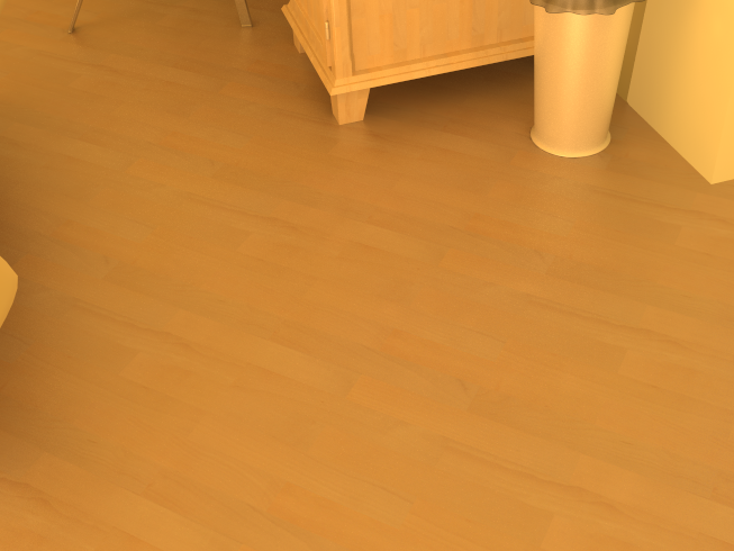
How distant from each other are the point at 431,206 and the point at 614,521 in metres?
0.83

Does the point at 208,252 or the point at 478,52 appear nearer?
the point at 208,252

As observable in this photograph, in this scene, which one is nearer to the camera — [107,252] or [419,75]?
[107,252]

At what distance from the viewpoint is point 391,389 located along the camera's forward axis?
5.77ft

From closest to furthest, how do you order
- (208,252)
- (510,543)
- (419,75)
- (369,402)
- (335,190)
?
(510,543) < (369,402) < (208,252) < (335,190) < (419,75)

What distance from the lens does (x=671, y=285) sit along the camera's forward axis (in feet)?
6.35

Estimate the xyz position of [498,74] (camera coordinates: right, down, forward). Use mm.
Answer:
(339, -517, 2561)

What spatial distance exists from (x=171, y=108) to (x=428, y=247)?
0.86 meters

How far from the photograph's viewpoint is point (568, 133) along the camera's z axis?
88.0 inches

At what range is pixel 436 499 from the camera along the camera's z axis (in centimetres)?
158

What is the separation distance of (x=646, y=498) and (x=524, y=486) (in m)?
0.19

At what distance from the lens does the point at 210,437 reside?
1689mm

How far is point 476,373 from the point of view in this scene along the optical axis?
1.78 meters

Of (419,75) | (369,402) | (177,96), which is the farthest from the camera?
(177,96)

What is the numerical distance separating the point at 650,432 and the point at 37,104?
1.74 meters

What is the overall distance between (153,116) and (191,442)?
1077mm

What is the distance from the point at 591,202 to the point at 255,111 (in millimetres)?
868

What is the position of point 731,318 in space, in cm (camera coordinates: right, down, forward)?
(67, 8, 186)

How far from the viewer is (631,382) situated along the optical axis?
1.75 meters

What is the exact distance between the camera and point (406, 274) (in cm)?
198

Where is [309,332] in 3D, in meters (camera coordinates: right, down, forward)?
(-0.11, 0.11, 1.87)

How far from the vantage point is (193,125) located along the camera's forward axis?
244cm
